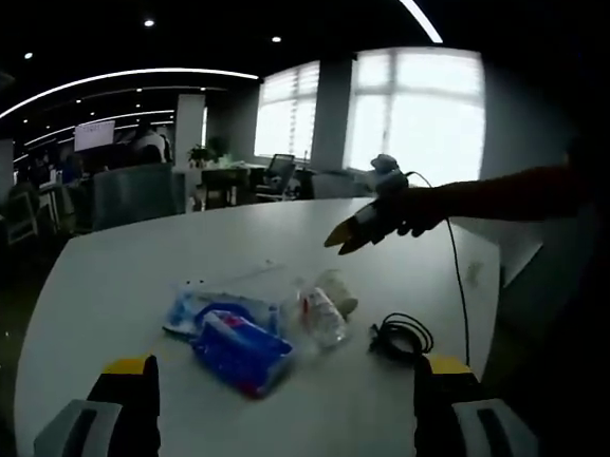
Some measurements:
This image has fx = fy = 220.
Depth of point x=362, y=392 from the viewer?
~0.25 m
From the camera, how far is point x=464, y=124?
~1.50 m
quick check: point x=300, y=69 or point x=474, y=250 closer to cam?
point x=474, y=250
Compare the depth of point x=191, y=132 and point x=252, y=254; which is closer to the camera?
point x=252, y=254
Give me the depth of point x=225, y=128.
~4.94 m
